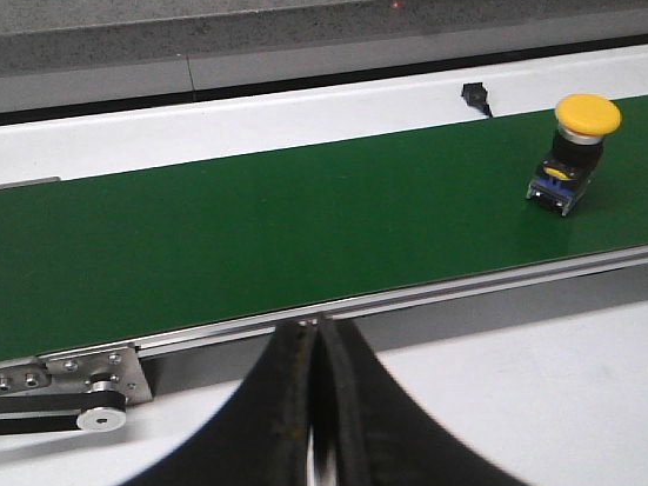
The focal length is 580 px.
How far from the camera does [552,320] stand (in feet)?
1.398

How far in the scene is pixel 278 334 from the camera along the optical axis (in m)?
0.110

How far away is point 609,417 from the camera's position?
1.235 feet

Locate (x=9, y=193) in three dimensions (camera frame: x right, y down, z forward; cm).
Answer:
(-22.6, -3.6, 41.4)

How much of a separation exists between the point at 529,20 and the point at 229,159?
1.253 ft

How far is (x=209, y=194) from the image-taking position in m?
0.415

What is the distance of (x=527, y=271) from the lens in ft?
1.222

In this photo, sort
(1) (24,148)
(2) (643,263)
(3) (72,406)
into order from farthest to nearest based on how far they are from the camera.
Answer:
(1) (24,148) → (2) (643,263) → (3) (72,406)

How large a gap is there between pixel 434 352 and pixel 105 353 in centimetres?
21.8

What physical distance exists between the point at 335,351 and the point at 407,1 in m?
0.534

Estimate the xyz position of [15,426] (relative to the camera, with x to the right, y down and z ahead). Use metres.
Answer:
(-0.177, 0.105, 0.335)

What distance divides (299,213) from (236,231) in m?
0.045

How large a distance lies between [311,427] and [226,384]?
12.23 inches

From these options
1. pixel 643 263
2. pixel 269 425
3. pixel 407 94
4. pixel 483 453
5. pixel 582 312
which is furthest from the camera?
pixel 407 94

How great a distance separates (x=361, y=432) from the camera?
2.90 inches

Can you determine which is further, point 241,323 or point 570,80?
point 570,80

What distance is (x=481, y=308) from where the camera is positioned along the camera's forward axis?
43.3 centimetres

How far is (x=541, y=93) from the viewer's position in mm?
615

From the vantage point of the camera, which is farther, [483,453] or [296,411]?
[483,453]

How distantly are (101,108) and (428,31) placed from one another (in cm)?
34.8

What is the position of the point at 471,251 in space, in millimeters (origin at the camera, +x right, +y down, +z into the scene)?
(96, 5, 378)

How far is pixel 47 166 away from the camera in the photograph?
536mm

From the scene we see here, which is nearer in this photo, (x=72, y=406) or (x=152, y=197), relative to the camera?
(x=72, y=406)
